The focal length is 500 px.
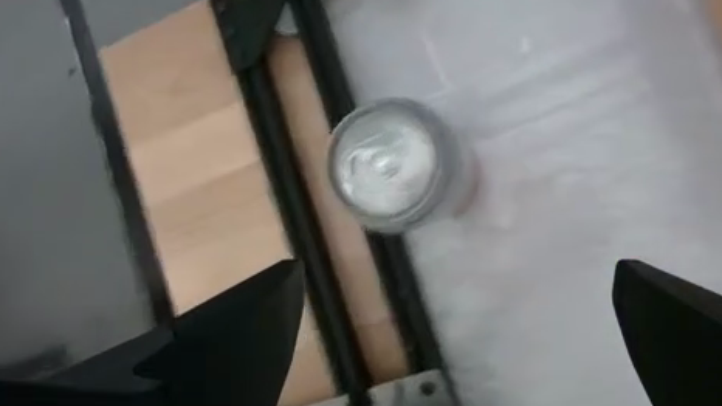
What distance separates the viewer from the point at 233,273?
1.230 ft

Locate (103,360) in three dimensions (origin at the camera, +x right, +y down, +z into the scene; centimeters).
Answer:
(-3.3, 2.1, 6.9)

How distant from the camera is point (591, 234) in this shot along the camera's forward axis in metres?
0.306

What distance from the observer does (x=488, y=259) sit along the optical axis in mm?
327

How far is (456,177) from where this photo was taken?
0.755ft

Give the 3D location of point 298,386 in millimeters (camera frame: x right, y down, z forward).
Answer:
(-43, 130, 362)

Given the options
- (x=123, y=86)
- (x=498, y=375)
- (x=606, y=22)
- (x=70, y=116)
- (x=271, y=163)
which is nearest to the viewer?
(x=606, y=22)

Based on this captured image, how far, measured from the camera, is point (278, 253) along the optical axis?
360 mm

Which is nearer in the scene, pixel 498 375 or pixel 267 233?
pixel 498 375

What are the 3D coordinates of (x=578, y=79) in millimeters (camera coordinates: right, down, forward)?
(139, -79, 306)

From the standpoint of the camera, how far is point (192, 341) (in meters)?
0.072

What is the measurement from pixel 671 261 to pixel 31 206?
62.50 inches

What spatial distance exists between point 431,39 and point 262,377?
0.289 metres

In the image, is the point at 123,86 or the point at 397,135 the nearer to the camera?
the point at 397,135

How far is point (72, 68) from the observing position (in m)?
1.405

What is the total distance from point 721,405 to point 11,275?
1740 mm

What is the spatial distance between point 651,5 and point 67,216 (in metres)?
1.476

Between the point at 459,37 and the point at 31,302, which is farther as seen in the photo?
the point at 31,302

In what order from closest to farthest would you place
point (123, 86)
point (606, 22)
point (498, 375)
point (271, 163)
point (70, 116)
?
point (606, 22), point (498, 375), point (271, 163), point (123, 86), point (70, 116)

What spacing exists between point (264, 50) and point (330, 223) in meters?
0.127

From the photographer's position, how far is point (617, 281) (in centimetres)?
10.1

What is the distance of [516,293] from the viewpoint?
321 millimetres

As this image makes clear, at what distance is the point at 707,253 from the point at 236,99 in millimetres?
321
